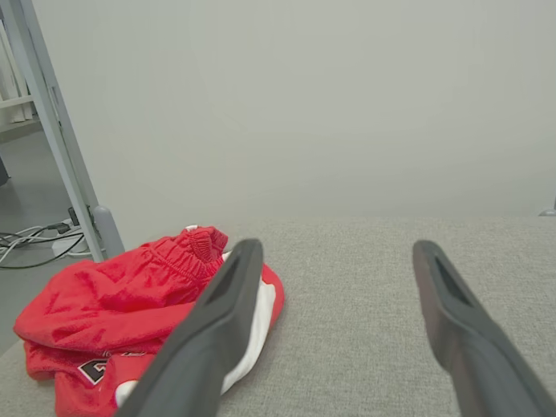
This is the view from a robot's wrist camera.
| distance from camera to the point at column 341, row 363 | 25.7 centimeters |
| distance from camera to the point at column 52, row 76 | 86.8 centimeters |
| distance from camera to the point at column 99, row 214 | 99.1 centimeters |
